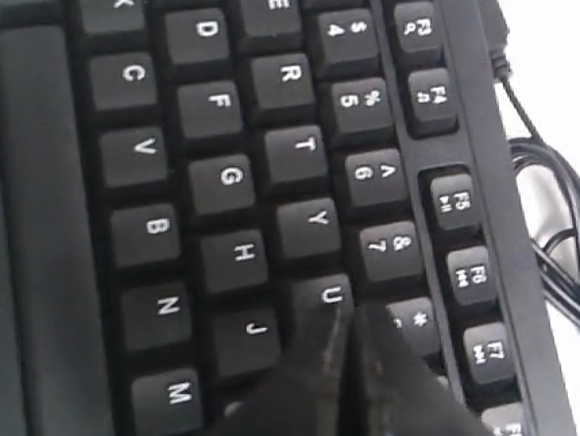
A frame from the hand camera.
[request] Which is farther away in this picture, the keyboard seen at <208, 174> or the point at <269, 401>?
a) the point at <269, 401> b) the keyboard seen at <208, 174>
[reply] b
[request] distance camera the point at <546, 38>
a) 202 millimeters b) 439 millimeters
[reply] a
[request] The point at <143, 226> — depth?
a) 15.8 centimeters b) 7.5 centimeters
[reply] a
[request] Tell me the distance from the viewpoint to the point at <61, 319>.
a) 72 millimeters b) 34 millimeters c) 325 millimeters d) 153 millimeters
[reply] d
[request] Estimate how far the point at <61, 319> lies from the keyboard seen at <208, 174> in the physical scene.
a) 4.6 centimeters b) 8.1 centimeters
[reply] a
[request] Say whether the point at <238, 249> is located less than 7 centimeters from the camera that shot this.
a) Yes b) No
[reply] b
